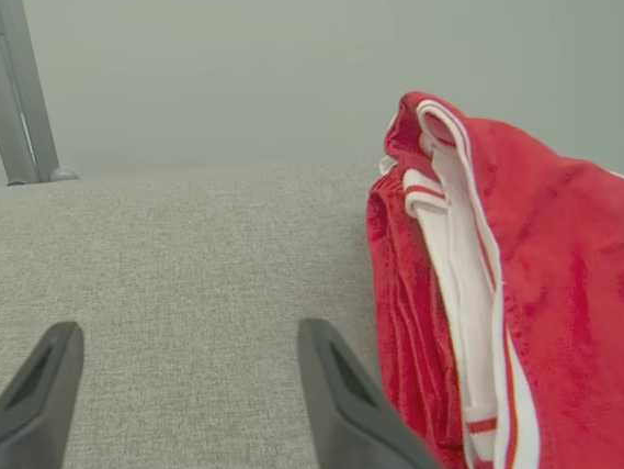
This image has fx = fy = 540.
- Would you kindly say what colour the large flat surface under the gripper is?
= The flat surface is grey.
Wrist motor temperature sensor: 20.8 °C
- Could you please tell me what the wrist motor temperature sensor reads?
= 20.8 °C
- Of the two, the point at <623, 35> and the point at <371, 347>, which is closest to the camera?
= point at <371, 347>
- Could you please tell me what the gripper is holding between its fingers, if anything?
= Nothing; it appears empty.
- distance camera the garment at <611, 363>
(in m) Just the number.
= 0.206
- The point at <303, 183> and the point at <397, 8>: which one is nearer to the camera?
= point at <303, 183>
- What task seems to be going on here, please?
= Handling or folding cloth, it seems.
